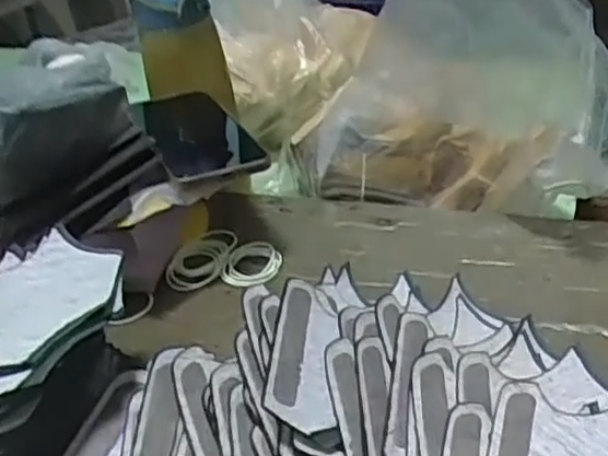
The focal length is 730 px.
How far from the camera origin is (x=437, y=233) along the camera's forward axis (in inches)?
22.85

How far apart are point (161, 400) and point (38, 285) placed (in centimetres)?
10.8

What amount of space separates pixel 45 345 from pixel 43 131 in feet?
0.63

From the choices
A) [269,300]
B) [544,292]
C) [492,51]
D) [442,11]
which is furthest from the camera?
[492,51]

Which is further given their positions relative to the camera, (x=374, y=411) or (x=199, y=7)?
(x=199, y=7)

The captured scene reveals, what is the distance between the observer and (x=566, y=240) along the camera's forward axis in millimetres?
538

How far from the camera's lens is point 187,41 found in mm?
694

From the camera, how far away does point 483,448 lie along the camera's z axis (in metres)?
0.36

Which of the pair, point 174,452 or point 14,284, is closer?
point 174,452

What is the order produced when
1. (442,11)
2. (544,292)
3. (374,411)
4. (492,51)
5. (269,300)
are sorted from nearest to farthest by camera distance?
(374,411) < (269,300) < (544,292) < (442,11) < (492,51)

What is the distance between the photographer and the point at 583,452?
37.1 cm

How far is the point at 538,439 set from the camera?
37.5cm

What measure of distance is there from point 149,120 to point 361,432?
448 mm

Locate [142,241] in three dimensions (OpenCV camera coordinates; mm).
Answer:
(-119, 10, 550)

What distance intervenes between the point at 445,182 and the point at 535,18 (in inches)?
6.63

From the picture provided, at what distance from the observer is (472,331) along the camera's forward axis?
454mm

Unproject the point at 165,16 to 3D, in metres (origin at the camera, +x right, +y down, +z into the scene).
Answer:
(-0.126, -0.193, 0.681)

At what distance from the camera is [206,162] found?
745 mm

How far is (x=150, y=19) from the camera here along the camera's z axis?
69.1 centimetres

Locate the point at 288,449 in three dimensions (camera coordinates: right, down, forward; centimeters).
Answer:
(-0.8, 10.8, 35.5)

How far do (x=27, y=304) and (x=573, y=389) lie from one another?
31.5 cm

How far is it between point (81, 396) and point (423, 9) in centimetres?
38.6

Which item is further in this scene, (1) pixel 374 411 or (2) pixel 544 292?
(2) pixel 544 292
